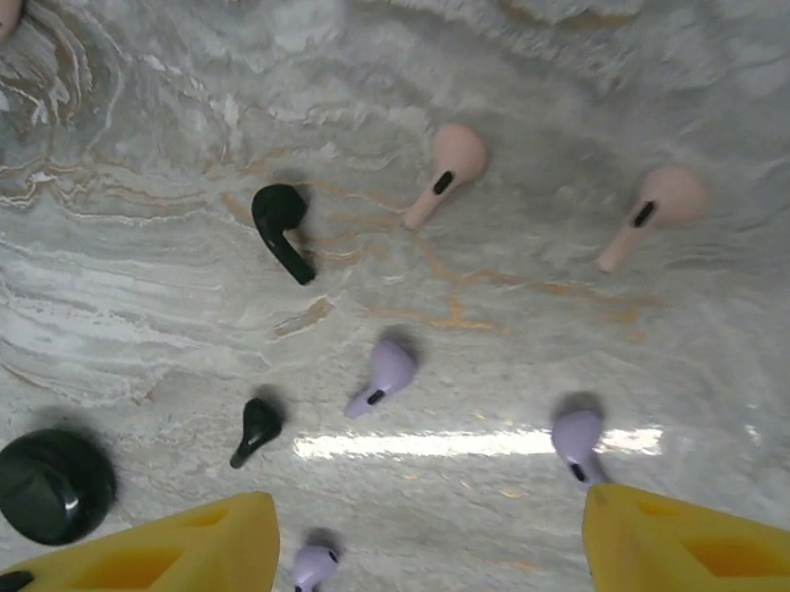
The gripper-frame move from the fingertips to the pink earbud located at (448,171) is 0.5 centimeters to the right, 4.7 centimeters up and 7.5 centimeters forward.
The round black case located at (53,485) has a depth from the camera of 20.4 centimeters.
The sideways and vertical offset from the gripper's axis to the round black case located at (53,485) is 15.0 centimeters to the left and 7.7 centimeters down.
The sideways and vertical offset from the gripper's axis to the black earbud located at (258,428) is 6.0 centimeters to the left and 4.2 centimeters down.
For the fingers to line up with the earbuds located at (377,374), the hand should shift 1.7 centimeters to the left.
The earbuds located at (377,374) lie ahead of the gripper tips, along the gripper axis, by 7.3 centimeters.
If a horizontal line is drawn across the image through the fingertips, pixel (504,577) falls below it.
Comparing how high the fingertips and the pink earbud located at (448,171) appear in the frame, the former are lower.
